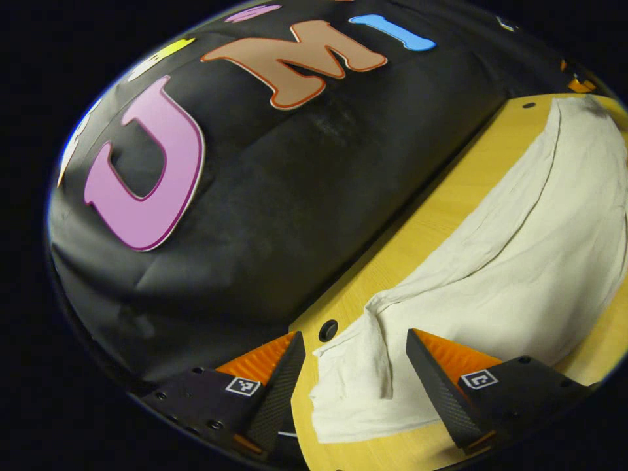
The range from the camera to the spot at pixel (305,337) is 38.5 centimeters.
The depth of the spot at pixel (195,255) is 32.9 centimeters.
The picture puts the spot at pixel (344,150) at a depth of 34.9 centimeters.
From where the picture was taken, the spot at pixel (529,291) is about 10.7 centimeters away.
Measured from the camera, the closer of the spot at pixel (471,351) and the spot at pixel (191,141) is the spot at pixel (471,351).
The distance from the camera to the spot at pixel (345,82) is 30.4 centimeters.
